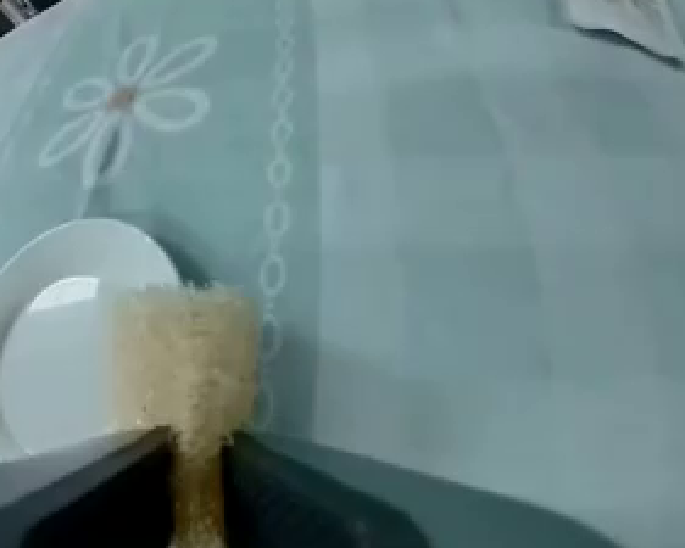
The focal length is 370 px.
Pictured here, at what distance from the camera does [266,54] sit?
0.215 m

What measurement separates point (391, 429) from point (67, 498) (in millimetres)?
106

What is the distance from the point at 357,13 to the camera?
22.2 centimetres

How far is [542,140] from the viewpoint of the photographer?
0.172m

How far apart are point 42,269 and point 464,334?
0.693 feet

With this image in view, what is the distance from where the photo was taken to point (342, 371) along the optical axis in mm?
141

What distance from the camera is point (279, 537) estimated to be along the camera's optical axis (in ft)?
0.254

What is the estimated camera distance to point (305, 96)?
0.645 ft

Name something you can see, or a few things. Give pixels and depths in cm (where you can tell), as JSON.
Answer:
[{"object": "sponge", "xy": [181, 368]}, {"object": "plate", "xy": [42, 354], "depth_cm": 14.5}, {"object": "packet", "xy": [620, 3]}]

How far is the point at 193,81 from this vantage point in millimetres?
213

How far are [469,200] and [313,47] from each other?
13.9 cm

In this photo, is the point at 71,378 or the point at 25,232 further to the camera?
the point at 25,232

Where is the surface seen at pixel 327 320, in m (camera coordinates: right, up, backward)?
(-0.005, -0.018, -0.149)

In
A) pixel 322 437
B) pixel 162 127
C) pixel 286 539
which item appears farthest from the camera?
pixel 162 127

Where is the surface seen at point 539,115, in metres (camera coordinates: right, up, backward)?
(0.101, 0.074, -0.177)

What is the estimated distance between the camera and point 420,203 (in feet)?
0.541

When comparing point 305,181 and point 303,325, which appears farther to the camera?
point 305,181

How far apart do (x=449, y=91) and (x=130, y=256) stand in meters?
0.184
